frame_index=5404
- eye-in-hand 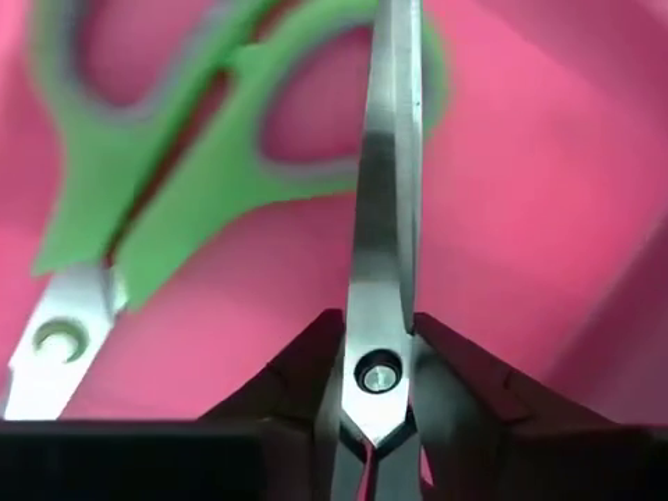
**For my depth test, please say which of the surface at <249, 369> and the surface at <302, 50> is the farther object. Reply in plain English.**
From the camera's viewpoint, the farther of the surface at <249, 369> and the surface at <302, 50> is the surface at <249, 369>.

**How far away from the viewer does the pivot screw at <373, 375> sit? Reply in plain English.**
The pivot screw at <373, 375> has a depth from the camera of 9.5 cm.

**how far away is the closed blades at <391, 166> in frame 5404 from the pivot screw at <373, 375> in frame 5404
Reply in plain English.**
The direct distance between the pivot screw at <373, 375> in frame 5404 and the closed blades at <391, 166> in frame 5404 works out to 4.4 cm.

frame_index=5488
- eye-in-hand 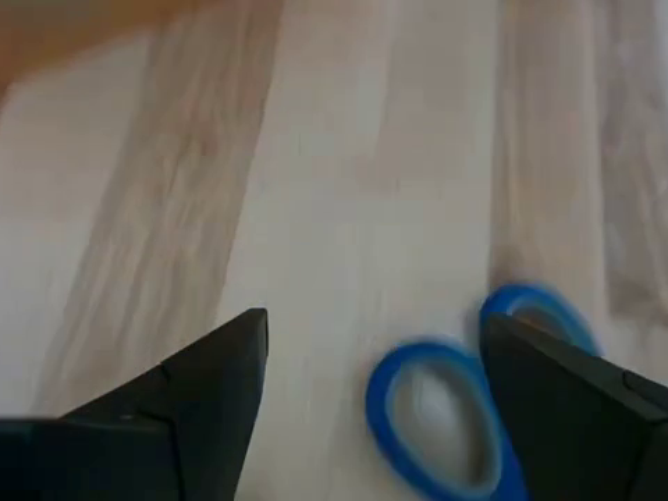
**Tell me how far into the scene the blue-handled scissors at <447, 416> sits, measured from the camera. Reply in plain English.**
The range from the camera to the blue-handled scissors at <447, 416> is 14.2 cm.

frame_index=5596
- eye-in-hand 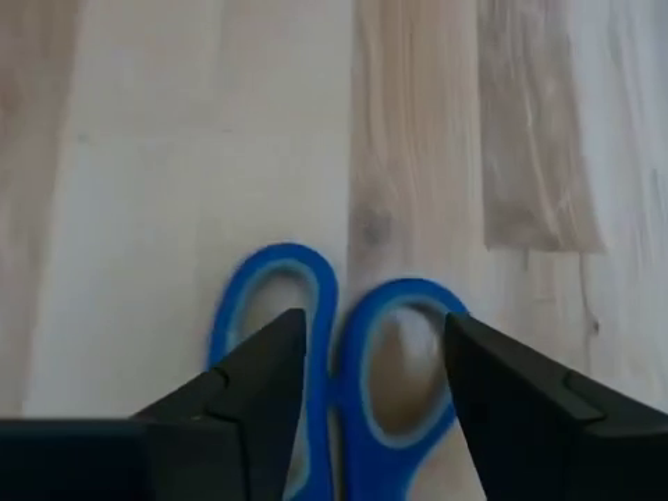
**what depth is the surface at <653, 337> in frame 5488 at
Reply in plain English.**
From the lens, the surface at <653, 337> in frame 5488 is about 15.7 cm away.

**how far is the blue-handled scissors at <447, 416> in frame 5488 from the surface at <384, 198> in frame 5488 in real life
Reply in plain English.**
Taking depth into account, the surface at <384, 198> in frame 5488 and the blue-handled scissors at <447, 416> in frame 5488 are 7.7 cm apart.

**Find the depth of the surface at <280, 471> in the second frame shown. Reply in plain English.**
In camera coordinates, the surface at <280, 471> in the second frame shown has a depth of 13.3 cm.

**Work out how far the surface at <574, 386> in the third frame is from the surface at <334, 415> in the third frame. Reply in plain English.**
Measured point to point, the surface at <574, 386> in the third frame and the surface at <334, 415> in the third frame are 7.4 cm apart.

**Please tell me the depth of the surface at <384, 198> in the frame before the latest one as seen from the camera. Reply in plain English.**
Along the camera's viewing axis, the surface at <384, 198> in the frame before the latest one is 16.6 cm out.

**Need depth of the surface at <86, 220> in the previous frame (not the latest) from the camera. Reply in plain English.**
The camera is separated from the surface at <86, 220> in the previous frame (not the latest) by 15.3 cm.

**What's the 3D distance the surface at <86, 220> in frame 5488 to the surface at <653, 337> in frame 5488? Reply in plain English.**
The distance from the surface at <86, 220> in frame 5488 to the surface at <653, 337> in frame 5488 is 20.0 cm.

